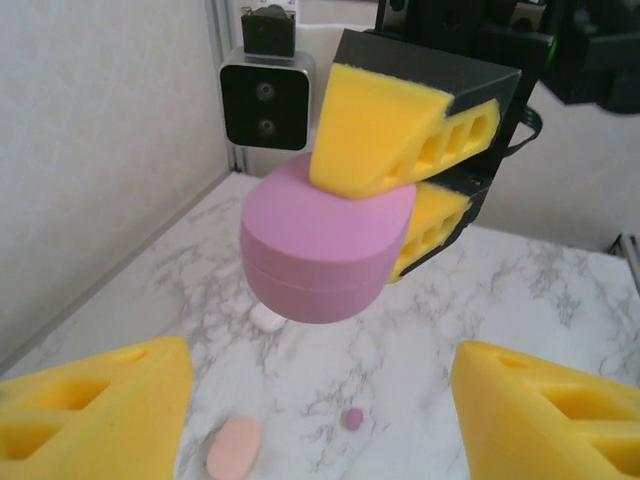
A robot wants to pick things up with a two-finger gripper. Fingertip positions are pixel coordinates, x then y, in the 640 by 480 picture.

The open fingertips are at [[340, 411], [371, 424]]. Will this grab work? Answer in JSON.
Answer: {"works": true}

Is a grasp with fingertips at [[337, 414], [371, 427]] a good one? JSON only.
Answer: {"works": true}

